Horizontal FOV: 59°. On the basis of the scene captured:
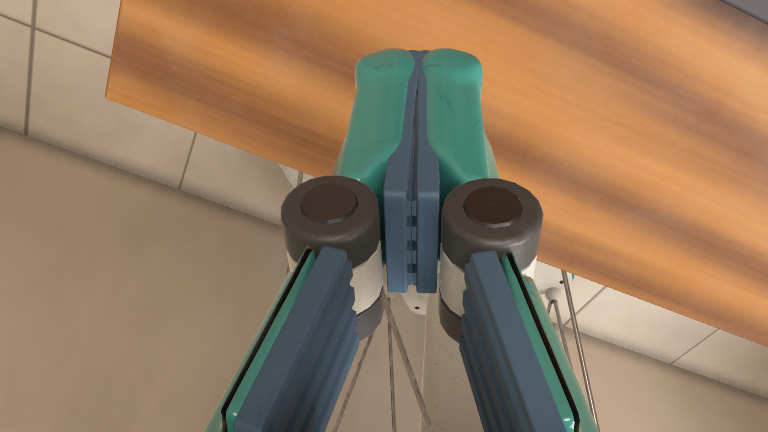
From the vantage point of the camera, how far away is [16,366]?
1.026m

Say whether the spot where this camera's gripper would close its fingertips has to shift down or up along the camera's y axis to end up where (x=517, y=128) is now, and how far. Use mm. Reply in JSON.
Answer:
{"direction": "up", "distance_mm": 26}

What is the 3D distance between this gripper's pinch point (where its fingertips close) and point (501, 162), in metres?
0.213

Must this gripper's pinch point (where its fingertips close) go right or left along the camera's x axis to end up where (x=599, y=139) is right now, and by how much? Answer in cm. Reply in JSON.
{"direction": "right", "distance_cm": 9.6}

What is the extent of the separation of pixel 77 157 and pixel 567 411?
1398 millimetres

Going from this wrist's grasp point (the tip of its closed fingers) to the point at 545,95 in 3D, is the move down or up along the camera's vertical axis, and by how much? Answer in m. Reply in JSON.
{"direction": "up", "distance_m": 0.040}

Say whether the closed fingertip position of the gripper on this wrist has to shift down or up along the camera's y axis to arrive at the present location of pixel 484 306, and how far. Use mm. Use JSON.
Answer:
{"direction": "down", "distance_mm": 27}

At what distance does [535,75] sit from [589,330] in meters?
1.374

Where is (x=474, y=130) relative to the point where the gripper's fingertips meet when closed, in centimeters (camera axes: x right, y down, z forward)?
(0.9, 0.1, -1.8)

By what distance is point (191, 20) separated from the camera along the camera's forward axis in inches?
11.87

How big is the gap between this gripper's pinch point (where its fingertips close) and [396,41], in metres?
0.176

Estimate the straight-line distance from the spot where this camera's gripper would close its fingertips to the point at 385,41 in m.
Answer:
0.176

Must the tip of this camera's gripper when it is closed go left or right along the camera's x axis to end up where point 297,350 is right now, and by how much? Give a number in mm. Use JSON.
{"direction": "left", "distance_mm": 17}

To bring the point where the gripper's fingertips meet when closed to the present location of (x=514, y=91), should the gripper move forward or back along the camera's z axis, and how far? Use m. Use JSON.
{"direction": "forward", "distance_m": 0.177}

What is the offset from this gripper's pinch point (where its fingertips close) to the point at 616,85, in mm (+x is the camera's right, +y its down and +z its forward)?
(97, -43, 171)

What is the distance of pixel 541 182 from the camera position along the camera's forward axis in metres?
0.349

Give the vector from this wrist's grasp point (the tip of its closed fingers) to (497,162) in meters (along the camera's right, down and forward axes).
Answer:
(0.050, -0.011, 0.207)

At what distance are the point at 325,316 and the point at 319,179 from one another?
0.082 feet

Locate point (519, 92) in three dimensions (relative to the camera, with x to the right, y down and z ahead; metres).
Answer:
(0.062, -0.056, 0.313)

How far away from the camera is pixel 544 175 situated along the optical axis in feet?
1.132
